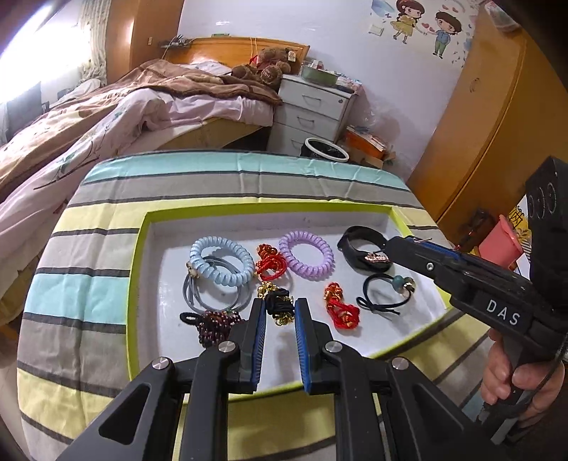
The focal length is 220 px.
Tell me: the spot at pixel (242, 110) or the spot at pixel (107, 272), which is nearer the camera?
spot at pixel (107, 272)

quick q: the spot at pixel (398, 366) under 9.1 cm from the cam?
yes

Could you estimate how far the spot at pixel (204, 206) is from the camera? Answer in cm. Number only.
18.3

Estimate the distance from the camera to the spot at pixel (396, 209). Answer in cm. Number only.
31.8

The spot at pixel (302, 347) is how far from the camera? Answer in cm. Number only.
8.2

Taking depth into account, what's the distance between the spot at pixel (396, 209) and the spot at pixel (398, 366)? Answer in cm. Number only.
31.2

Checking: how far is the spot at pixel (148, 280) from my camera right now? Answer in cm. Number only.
15.1

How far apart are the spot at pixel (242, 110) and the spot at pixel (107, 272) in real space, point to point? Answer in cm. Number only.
96.4

